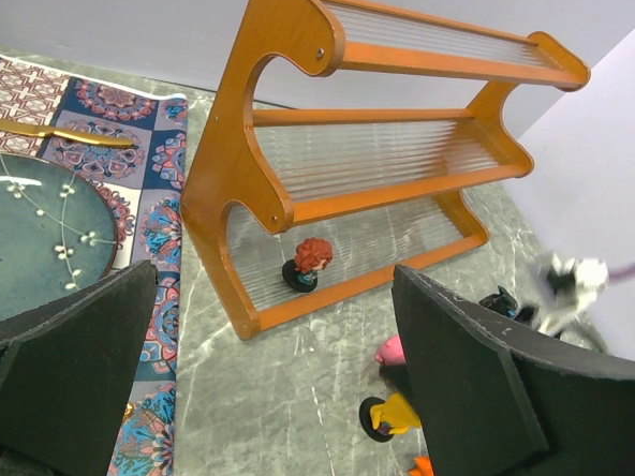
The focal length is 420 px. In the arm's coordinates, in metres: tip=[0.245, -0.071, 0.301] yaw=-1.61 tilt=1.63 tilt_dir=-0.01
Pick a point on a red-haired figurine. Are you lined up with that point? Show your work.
Red-haired figurine: at (314, 252)
Spot straight below the gripper: (142, 463)
Error right in the picture ≈ 0.126 m
Error up in the picture ≈ 0.211 m
Picture right, in the arm's axes = (cos(yaw), sin(yaw)) = (cos(-1.61), sin(-1.61)) = (-0.039, -0.999)
Picture up, in the arm's axes = (-sin(yaw), cos(yaw)) = (0.999, -0.039)
Move = error right × picture right + error up × picture up = 0.126 × (-0.039, -0.999) + 0.211 × (0.999, -0.039) = (0.206, -0.134) m
Target = tip + move = (0.245, -0.071) + (0.206, -0.134) = (0.451, -0.205) m
Distance to move = √(0.206² + (-0.134)²) = 0.246 m
Lined up (within 0.02 m)? 0.246 ≥ 0.02, so no
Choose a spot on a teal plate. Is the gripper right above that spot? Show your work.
Teal plate: at (32, 236)
Spot straight below the gripper: (142, 463)
Error right in the picture ≈ -0.156 m
Error up in the picture ≈ 0.183 m
Picture right, in the arm's axes = (cos(yaw), sin(yaw)) = (cos(-1.61), sin(-1.61)) = (-0.039, -0.999)
Picture up, in the arm's axes = (-sin(yaw), cos(yaw)) = (0.999, -0.039)
Move = error right × picture right + error up × picture up = -0.156 × (-0.039, -0.999) + 0.183 × (0.999, -0.039) = (0.189, 0.149) m
Target = tip + move = (0.245, -0.071) + (0.189, 0.149) = (0.434, 0.078) m
Distance to move = √(0.189² + 0.149²) = 0.241 m
Lined up (within 0.02 m)? 0.241 ≥ 0.02, so no
